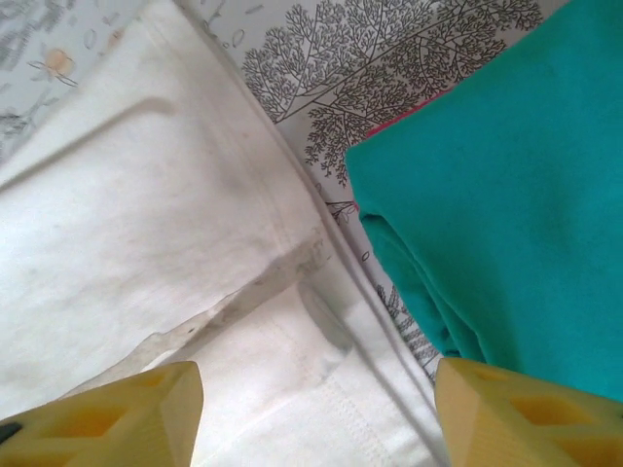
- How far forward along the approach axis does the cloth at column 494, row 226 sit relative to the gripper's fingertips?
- 1.3 cm.
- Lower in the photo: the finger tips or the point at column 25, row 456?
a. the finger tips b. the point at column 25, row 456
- b.
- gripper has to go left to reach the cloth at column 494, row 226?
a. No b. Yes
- a.
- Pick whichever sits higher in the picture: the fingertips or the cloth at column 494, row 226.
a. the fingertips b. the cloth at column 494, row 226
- b.
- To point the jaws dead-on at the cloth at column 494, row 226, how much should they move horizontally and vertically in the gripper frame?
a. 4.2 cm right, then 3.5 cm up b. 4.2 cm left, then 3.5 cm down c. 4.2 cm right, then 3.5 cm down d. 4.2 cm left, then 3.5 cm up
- a.
